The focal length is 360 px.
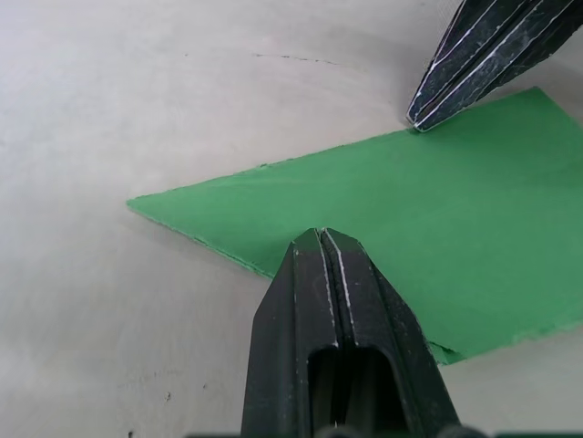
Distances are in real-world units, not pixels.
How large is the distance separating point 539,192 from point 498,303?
42 millimetres

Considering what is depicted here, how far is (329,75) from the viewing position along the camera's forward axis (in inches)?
5.27

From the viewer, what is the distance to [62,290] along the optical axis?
98 millimetres

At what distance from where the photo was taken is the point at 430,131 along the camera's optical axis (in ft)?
0.41

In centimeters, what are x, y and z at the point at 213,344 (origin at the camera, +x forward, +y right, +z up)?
(9.2, -2.0, -3.3)

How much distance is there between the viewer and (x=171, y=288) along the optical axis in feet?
0.32

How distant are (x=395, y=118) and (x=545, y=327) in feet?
0.26

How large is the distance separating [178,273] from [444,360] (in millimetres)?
74

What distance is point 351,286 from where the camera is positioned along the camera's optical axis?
0.07 metres

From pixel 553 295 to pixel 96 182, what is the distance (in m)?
0.14

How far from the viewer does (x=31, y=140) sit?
120 mm

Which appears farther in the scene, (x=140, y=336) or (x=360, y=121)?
(x=360, y=121)

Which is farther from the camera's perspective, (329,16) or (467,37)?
(329,16)

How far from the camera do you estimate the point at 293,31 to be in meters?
0.14

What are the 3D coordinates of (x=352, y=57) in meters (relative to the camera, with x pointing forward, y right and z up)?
(0.138, 0.023, 0.063)

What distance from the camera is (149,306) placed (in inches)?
3.82

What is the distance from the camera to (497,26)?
4.09 inches

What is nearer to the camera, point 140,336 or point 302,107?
point 140,336

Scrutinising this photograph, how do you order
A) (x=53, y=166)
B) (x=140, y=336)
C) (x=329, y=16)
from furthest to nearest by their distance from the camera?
1. (x=329, y=16)
2. (x=53, y=166)
3. (x=140, y=336)

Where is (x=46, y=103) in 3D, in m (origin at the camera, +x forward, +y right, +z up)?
(0.127, -0.088, 0.041)

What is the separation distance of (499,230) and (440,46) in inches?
2.38

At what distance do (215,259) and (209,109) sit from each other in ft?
0.18

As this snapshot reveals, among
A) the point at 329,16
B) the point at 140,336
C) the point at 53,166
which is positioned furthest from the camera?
the point at 329,16
